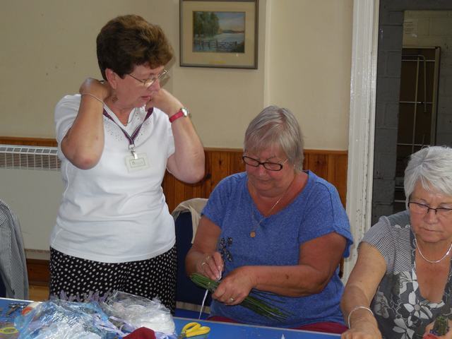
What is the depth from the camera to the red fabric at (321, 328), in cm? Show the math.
Edge pixels: (296, 327), (343, 332)
Real size parallel to the image plane: about 14.9 cm
Size in the image = sqrt((343 - 296)^2 + (332 - 327)^2) = 47 px
Focal length: about 590 px
Depth = focal length * real size / size in the image = 590 * 14.9 / 47 = 187.0 cm
